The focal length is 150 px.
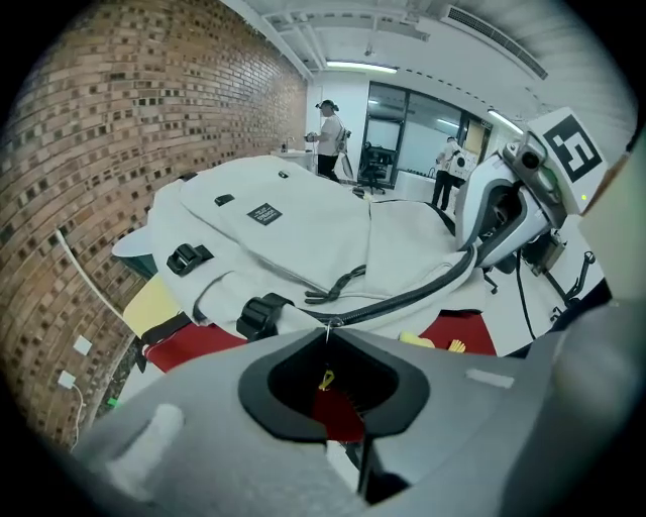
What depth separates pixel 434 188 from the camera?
8.385ft

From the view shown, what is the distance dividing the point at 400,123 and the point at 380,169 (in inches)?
50.66

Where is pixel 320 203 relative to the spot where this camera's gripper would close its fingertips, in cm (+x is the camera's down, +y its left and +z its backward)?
(-14.3, 1.7, -15.0)

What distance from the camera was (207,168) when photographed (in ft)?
3.264

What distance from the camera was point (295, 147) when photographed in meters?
2.659

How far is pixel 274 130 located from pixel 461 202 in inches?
101.86

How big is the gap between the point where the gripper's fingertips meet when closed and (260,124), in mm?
2323

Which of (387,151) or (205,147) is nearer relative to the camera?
(205,147)

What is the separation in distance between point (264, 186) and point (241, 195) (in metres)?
0.050

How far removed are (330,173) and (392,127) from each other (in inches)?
92.79

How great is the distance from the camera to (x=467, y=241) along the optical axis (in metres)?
0.118

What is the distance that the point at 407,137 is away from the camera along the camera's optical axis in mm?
2934

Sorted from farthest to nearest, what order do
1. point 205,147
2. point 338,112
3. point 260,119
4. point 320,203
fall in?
point 338,112 > point 260,119 > point 205,147 > point 320,203

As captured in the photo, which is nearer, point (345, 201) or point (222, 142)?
point (345, 201)

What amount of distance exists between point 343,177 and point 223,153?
2886 millimetres

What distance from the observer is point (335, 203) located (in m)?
0.273

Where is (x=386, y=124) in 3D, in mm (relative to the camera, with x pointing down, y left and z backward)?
(-3077, -1436, -2834)

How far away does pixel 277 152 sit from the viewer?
1.925m

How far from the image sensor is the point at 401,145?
10.089ft

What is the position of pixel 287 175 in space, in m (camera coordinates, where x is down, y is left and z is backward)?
(-0.167, 0.081, -0.296)

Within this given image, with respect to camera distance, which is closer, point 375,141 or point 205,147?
point 205,147

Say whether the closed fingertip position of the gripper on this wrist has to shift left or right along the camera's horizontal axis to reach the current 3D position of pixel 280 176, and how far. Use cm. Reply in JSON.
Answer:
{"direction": "left", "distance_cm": 10.0}

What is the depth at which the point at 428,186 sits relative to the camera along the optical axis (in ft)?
9.082

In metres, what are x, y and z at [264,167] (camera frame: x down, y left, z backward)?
(-0.180, 0.125, -0.278)

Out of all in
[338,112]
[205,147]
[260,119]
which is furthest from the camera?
[338,112]

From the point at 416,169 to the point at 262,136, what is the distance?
367.2 centimetres
